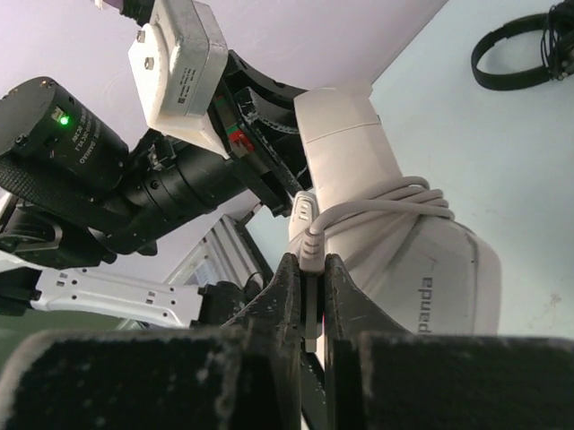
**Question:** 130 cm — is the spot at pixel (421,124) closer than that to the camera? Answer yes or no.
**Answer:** Yes

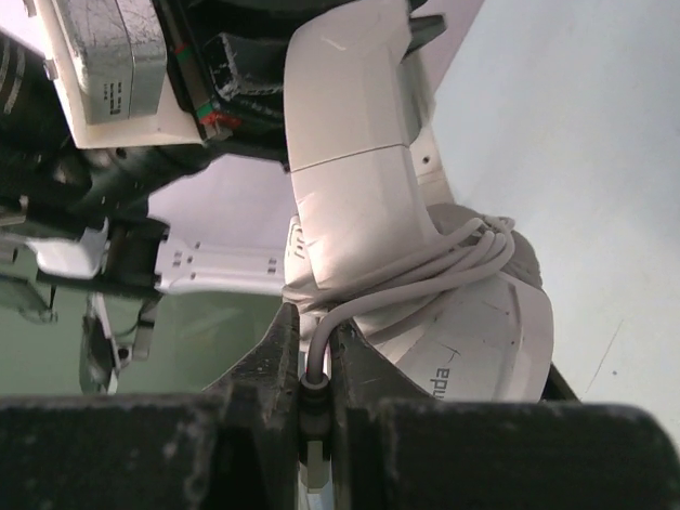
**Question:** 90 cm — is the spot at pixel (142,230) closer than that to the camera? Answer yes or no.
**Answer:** Yes

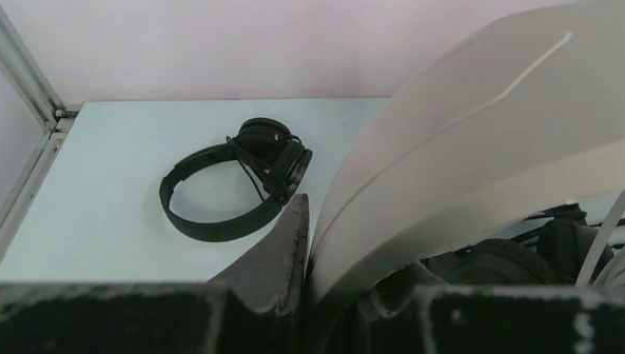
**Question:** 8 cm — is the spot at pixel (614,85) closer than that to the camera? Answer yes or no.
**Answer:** Yes

